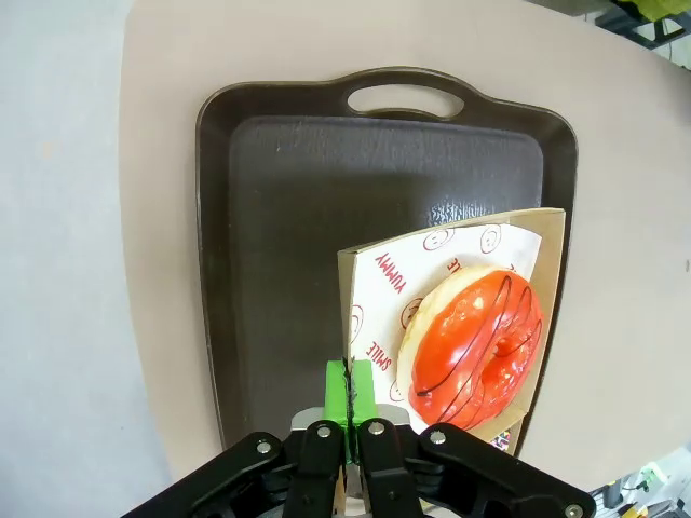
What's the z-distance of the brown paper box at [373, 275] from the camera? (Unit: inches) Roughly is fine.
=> 6 inches
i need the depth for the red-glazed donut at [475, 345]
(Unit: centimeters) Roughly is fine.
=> 16 centimeters
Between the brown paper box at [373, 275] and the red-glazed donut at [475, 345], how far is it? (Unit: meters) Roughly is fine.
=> 0.06 meters
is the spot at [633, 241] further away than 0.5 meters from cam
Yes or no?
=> no
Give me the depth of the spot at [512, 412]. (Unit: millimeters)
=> 217 millimeters
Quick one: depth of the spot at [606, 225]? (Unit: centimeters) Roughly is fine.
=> 32 centimeters
